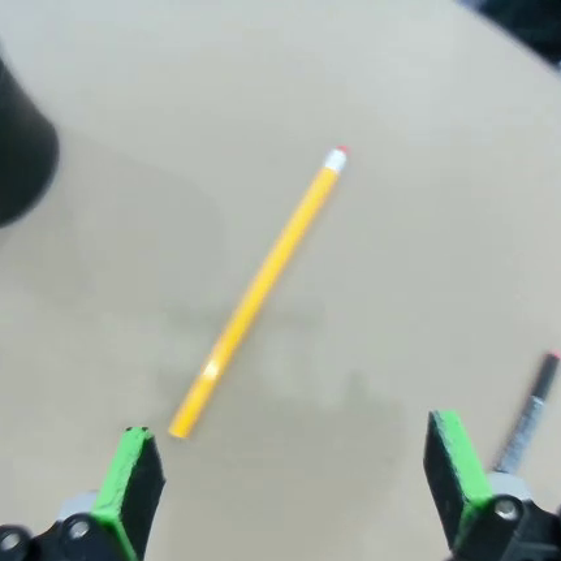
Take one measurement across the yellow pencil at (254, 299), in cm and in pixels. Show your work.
Actual size ≈ 18.8 cm
Opposite edges: (175, 435), (343, 147)
Size in pixels = √((343 - 175)² + (435 - 147)²) = 333 px
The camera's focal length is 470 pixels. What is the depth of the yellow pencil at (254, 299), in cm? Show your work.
Distance from the camera = focal length × actual size / size in pixels = 470 × 18.8 / 333 = 26.5 cm
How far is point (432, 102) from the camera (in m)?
0.274
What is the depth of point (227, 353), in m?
0.248
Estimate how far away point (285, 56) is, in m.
0.264
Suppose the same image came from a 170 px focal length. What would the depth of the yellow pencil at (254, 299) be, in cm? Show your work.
Distance from the camera = focal length × actual size / size in pixels = 170 × 18.8 / 333 = 9.6 cm
